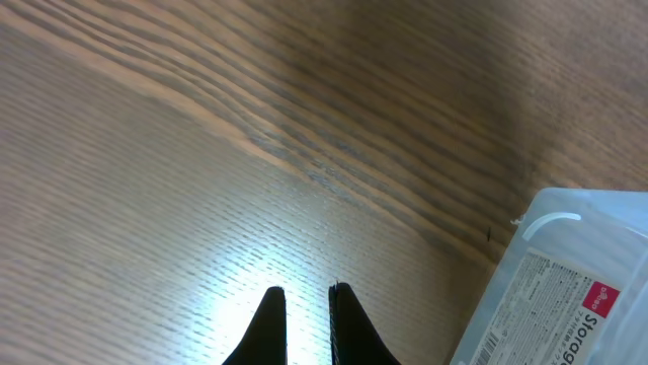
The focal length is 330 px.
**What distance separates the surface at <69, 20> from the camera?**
18.4 centimeters or so.

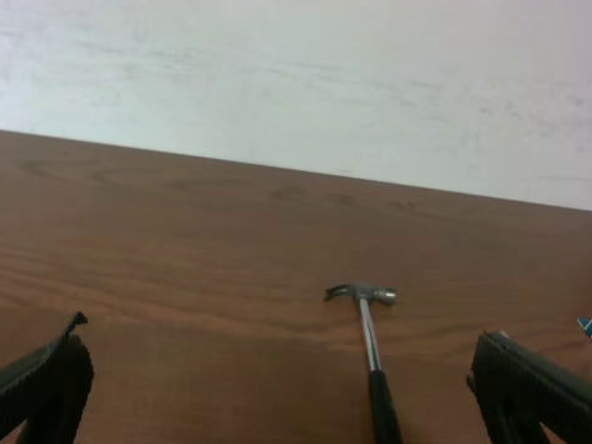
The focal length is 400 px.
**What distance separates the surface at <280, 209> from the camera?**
50.8 centimeters or so.

